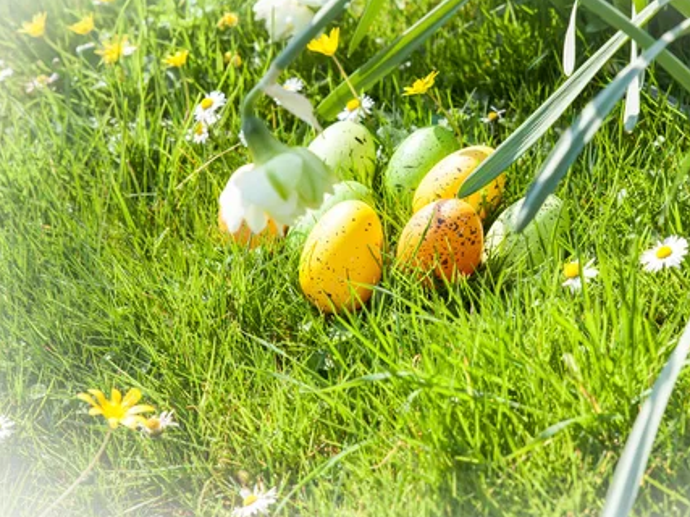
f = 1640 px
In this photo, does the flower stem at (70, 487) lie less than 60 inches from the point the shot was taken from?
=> yes
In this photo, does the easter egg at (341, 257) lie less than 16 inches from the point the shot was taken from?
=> no
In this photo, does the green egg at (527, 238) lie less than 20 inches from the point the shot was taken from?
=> no
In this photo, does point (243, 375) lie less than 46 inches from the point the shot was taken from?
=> yes
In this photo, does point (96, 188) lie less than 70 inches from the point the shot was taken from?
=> yes
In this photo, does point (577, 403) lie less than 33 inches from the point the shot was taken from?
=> yes
